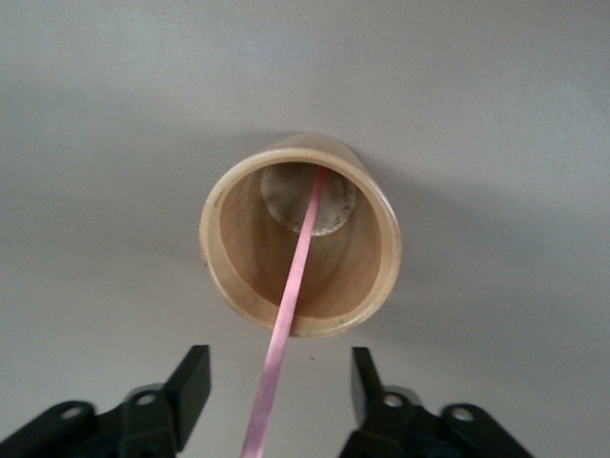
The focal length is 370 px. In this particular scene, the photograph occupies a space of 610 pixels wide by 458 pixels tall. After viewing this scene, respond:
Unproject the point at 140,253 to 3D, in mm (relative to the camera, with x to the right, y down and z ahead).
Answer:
(-133, 18, 293)

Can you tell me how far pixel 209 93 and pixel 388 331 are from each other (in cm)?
22.8

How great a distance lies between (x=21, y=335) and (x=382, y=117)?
35.6 cm

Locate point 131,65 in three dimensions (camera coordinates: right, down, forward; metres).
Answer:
(-0.121, -0.113, 0.250)

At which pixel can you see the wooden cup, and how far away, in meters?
[229, 258], 0.166 meters

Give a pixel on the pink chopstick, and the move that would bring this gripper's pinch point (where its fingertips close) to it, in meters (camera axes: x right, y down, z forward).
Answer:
(295, 277), offset (0.005, -0.037, 0.014)

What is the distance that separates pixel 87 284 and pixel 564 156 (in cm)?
37.8

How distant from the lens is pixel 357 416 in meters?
0.137

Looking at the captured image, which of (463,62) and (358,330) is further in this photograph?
(358,330)

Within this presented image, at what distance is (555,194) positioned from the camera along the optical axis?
26.2 centimetres

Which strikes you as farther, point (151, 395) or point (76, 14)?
point (76, 14)

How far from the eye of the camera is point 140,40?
0.803ft

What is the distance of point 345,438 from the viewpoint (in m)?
0.340

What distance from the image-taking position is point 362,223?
0.228 m

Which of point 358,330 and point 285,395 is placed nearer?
point 358,330

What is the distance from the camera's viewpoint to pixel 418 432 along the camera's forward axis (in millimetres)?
104

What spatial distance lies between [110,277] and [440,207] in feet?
0.876

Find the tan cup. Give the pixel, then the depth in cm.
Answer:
(342, 272), 20.6 cm

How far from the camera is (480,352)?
304 millimetres

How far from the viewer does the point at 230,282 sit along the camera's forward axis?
16.1 cm
